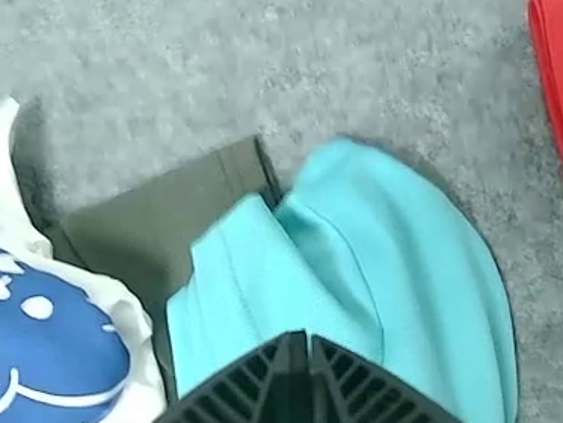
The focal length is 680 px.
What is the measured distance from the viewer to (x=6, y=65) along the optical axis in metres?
0.33

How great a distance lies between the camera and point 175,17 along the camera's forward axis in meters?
0.32

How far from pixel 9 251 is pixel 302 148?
4.90 inches

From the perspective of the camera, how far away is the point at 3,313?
0.842 feet

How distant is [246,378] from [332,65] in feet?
0.68

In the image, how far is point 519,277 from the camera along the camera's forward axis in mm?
277

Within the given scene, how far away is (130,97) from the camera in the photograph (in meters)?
0.32

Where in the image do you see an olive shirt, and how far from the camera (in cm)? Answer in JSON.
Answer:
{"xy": [163, 224], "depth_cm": 30.0}

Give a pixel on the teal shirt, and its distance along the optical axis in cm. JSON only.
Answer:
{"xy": [382, 278], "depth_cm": 26.4}

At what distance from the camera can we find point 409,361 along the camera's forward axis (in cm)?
25.3

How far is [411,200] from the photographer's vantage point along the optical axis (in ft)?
0.92

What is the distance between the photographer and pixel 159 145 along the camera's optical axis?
31.1cm

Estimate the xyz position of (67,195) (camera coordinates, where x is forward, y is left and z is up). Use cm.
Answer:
(31.7, 9.5, 0.7)

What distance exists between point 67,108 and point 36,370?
12.6 cm

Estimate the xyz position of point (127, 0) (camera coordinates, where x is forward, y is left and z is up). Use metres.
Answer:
(0.321, 0.069, 0.096)

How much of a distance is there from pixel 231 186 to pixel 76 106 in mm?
83
